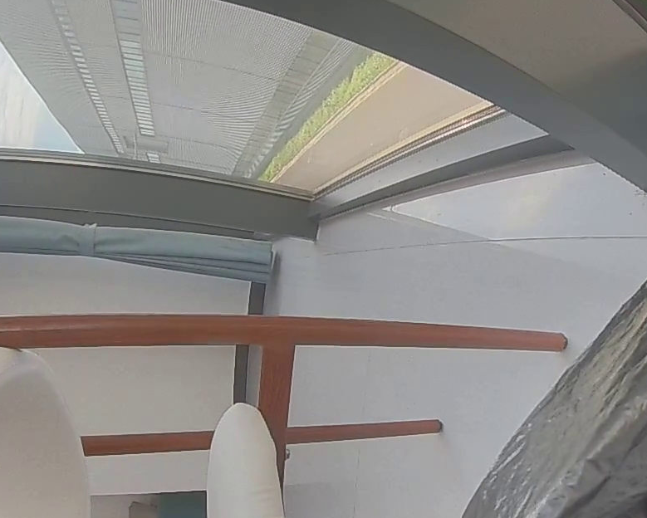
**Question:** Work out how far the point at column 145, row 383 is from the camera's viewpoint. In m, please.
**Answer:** Approximately 2.550 metres.

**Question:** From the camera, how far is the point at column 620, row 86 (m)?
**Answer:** Approximately 0.340 metres.

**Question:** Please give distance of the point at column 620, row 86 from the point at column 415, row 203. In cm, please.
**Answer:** Approximately 67.7 centimetres.

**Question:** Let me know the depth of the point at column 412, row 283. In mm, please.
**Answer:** Approximately 963 millimetres.

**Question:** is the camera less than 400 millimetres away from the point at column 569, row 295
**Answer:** No.

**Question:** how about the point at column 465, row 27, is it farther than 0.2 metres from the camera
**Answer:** Yes.

